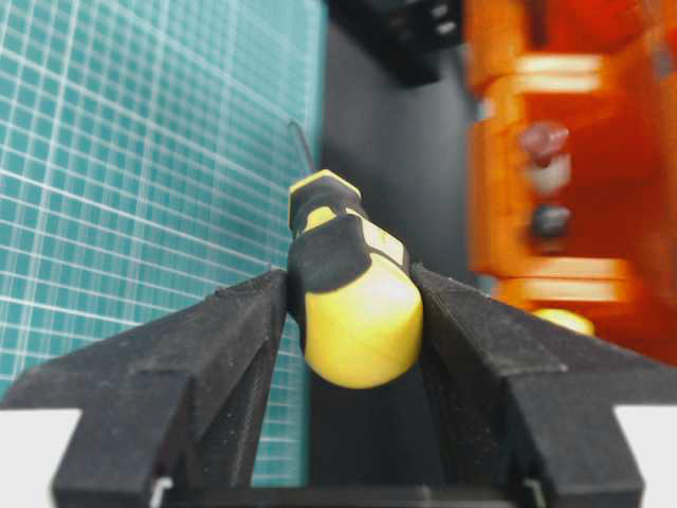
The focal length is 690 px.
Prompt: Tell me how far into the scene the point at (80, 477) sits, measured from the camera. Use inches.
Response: I'd say 3.1 in.

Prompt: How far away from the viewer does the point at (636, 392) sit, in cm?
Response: Estimated at 8.1 cm.

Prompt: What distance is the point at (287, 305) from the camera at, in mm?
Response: About 150 mm.

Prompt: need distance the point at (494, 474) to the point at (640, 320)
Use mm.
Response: They're about 282 mm apart.

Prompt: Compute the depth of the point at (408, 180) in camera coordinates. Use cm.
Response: It's roughly 55.6 cm from the lens.

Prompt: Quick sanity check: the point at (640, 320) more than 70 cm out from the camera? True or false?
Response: false

